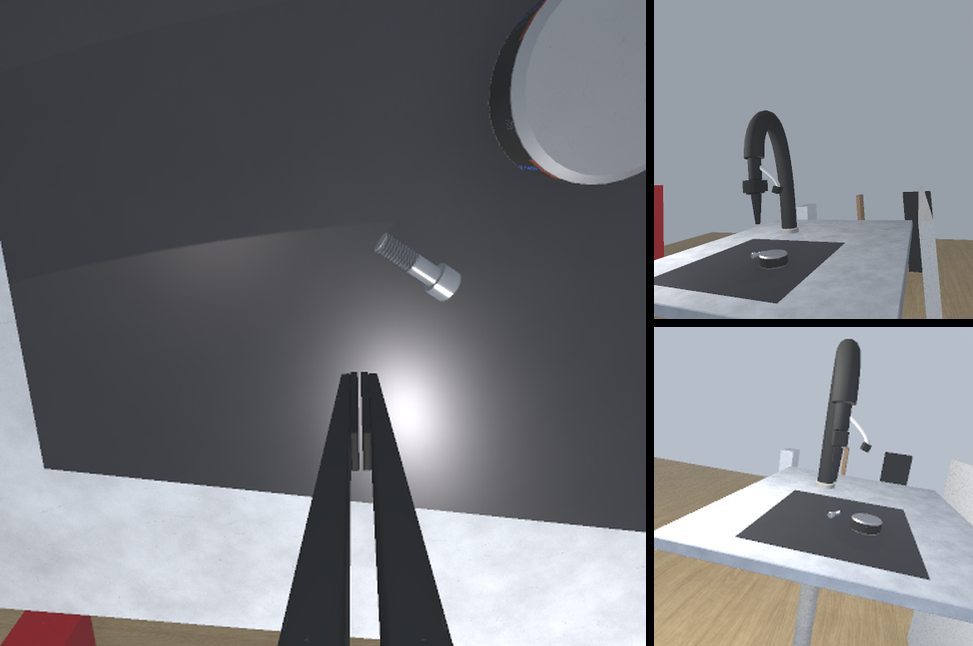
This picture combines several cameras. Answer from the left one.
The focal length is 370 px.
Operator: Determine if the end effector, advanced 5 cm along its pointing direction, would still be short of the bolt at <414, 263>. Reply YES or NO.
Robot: YES.
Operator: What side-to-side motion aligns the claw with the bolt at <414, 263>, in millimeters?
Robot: For the fingers to line up with the bolt at <414, 263>, the hand should shift 30 mm right.
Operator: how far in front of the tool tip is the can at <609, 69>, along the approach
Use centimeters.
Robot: The along-axis distance from the fingertips to the can at <609, 69> works out to 7.0 cm.
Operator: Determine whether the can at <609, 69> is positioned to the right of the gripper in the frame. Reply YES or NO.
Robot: YES.
